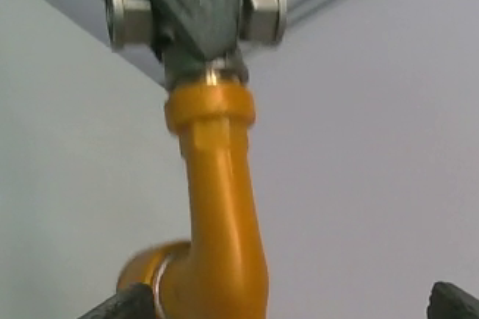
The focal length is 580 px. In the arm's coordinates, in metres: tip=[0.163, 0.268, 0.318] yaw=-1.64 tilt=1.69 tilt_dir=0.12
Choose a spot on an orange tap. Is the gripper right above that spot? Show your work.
Orange tap: pixel (222, 246)
Spot straight below the gripper: (239, 317)
Gap right in the picture ≈ -0.013 m
Gap up in the picture ≈ 0.015 m
Picture right, in the arm's axes = (cos(yaw), sin(yaw)) = (cos(-1.64), sin(-1.64)) = (-0.069, -0.998)
Picture up, in the arm's axes = (-sin(yaw), cos(yaw)) = (0.998, -0.069)
Move = gap right × picture right + gap up × picture up = -0.013 × (-0.069, -0.998) + 0.015 × (0.998, -0.069) = (0.016, 0.012) m
Goal = tip + move = (0.163, 0.268) + (0.016, 0.012) = (0.179, 0.280) m
Distance to move = √(0.016² + 0.012²) = 0.02000 m
Lined up (within 0.02 m)? 0.02000 ≥ 0.02, so no
